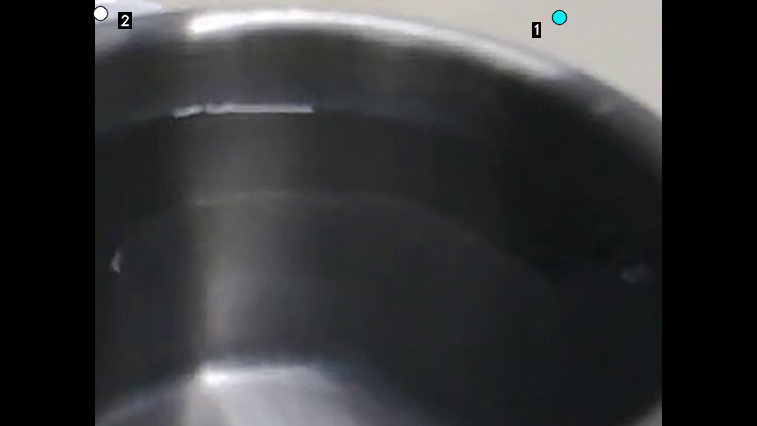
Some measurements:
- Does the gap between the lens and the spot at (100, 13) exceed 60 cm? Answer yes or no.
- no
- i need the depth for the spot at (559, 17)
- About 36.8 cm from the camera.
